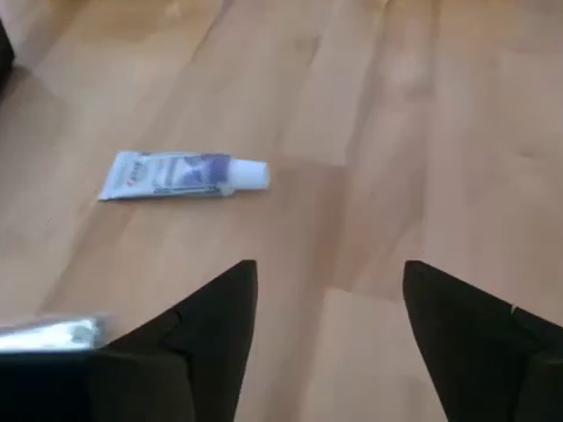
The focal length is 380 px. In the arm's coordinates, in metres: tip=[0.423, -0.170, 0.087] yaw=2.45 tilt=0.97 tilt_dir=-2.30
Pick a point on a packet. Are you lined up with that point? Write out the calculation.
Packet: at (21, 335)
Where the gripper would land if lowered straight down: (311, 358)
Gap right in the image ~ -0.134 m
Gap up in the image ~ 0.007 m
Image right, in the arm's axes = (cos(yaw), sin(yaw)) = (cos(2.45), sin(2.45)) = (-0.770, 0.638)
Image up, in the arm's axes = (-sin(yaw), cos(yaw)) = (-0.638, -0.770)
Move = gap right * image right + gap up * image up = -0.134 * (-0.770, 0.638) + 0.007 * (-0.638, -0.770) = (0.099, -0.091) m
New position = tip + move = (0.423, -0.170) + (0.099, -0.091) = (0.522, -0.261) m
Distance to move = sqrt(0.099**2 + (-0.091)**2) = 0.134 m
Lined up (within 0.02 m)? 0.134 >= 0.02, so no
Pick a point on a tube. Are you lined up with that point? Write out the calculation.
Tube: at (184, 176)
Where the gripper would land if lowered straight down: (311, 358)
Gap right in the image ~ -0.071 m
Gap up in the image ~ 0.092 m
Image right, in the arm's axes = (cos(yaw), sin(yaw)) = (cos(2.45), sin(2.45)) = (-0.770, 0.638)
Image up, in the arm's axes = (-sin(yaw), cos(yaw)) = (-0.638, -0.770)
Move = gap right * image right + gap up * image up = -0.071 * (-0.770, 0.638) + 0.092 * (-0.638, -0.770) = (-0.004, -0.116) m
New position = tip + move = (0.423, -0.170) + (-0.004, -0.116) = (0.419, -0.286) m
Distance to move = sqrt((-0.004)**2 + (-0.116)**2) = 0.116 m
Lined up (within 0.02 m)? 0.116 >= 0.02, so no
